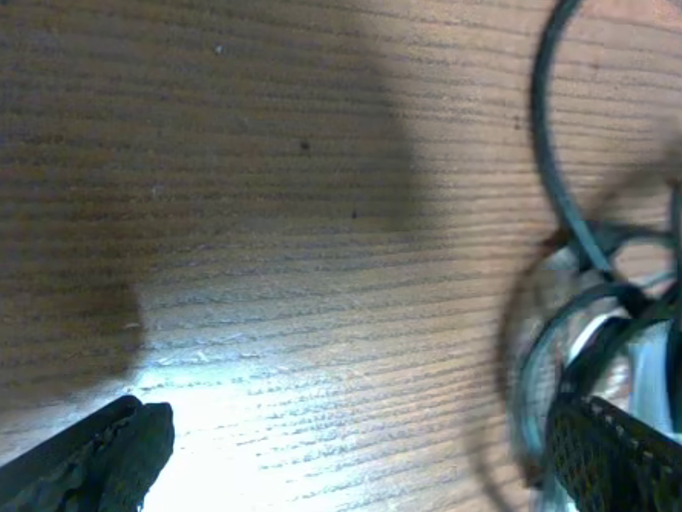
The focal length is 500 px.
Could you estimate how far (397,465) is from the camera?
14.4 cm

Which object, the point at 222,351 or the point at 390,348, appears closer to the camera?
the point at 222,351

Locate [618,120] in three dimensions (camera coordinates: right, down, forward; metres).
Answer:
(0.094, -0.046, 0.163)

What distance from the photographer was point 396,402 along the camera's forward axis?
140mm

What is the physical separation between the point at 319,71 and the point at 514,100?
0.202ft

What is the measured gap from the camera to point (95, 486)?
0.079 m

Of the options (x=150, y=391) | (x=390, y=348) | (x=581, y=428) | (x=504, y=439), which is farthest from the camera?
(x=504, y=439)

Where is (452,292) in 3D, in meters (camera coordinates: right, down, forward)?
(0.033, 0.010, 0.143)

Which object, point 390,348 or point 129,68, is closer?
point 129,68

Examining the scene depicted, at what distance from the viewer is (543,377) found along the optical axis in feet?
0.528

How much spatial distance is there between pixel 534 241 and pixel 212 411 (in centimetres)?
10.6

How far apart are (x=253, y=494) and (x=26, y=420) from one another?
2.14 inches

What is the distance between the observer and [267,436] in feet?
0.410

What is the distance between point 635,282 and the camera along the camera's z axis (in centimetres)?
18.0

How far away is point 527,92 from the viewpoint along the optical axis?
145 mm

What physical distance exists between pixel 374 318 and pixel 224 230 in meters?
0.046

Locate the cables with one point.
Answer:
(589, 244)

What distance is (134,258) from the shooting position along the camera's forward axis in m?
0.106
